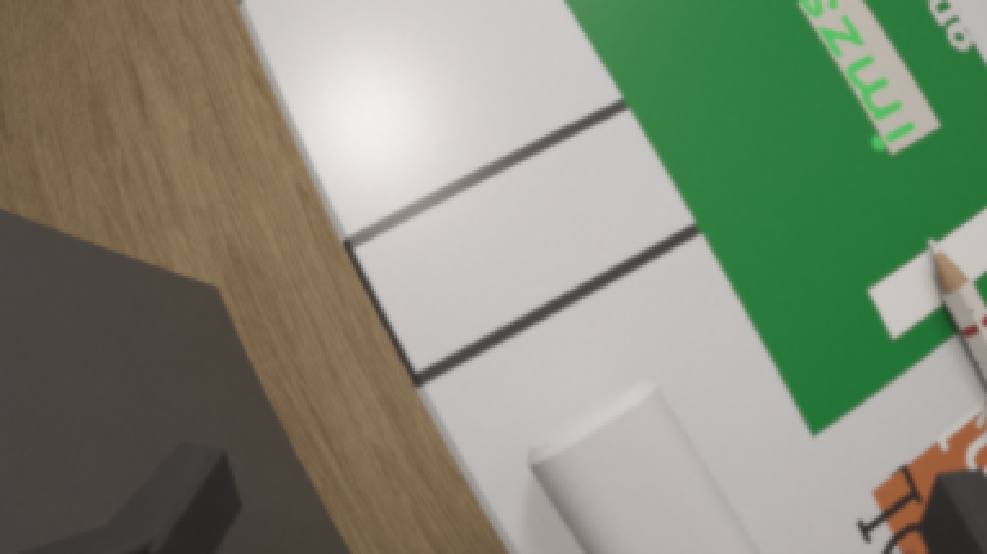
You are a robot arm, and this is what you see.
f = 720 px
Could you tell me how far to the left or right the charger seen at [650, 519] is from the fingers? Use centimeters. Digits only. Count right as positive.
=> 1.2
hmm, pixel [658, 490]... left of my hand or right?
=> right
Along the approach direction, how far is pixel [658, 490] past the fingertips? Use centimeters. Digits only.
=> 1.9
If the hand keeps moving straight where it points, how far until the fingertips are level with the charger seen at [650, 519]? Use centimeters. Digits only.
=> 1.6
